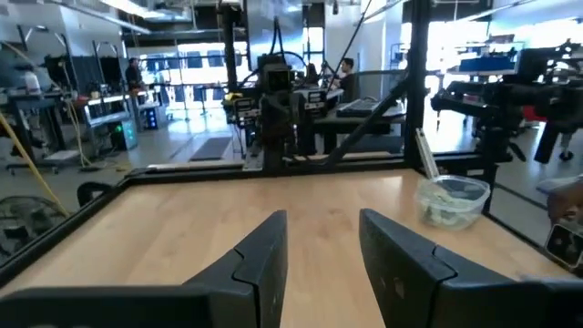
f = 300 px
the spot at column 289, row 223 depth value ... 528mm
nearer the camera, the spot at column 259, row 182 or the spot at column 198, row 98 ... the spot at column 259, row 182
sensor-to-spot at column 406, row 162 distance ... 766mm
farther from viewpoint the spot at column 359, row 202 vs the spot at column 395, row 156 ... the spot at column 395, row 156
the spot at column 237, row 162 camera depth ... 862mm
